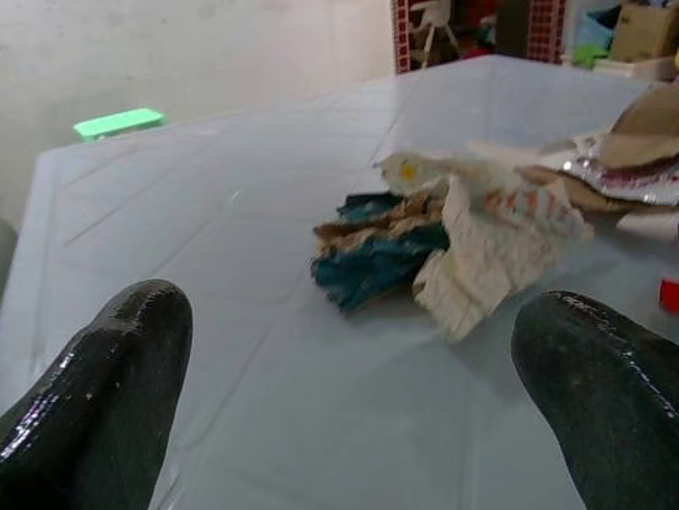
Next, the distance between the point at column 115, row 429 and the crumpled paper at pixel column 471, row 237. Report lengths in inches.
Best guess: 8.9 in.
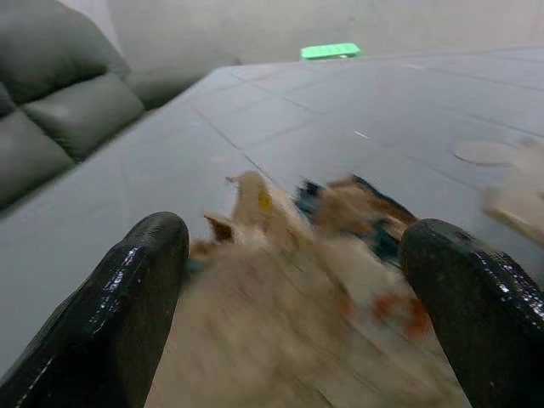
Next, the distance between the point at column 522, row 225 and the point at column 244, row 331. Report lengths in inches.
Best guess: 6.1 in.
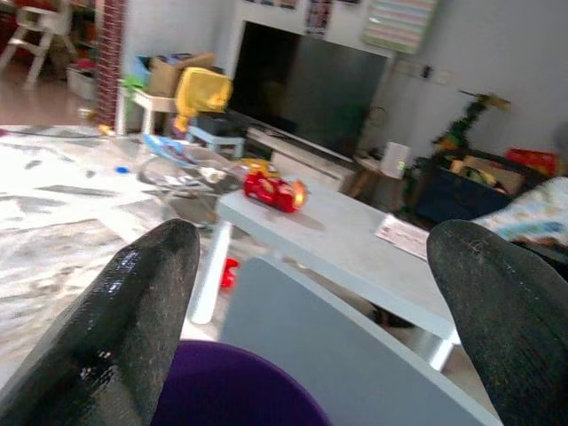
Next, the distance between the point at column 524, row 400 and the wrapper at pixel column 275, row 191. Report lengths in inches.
Best guess: 38.5 in.
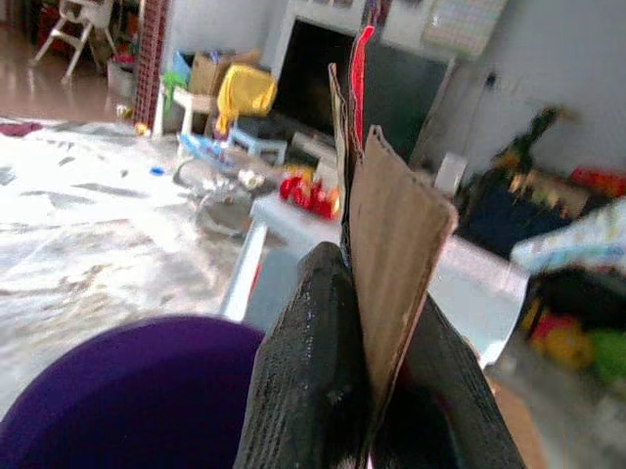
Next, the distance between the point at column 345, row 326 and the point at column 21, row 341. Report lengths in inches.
Best guess: 49.2 in.
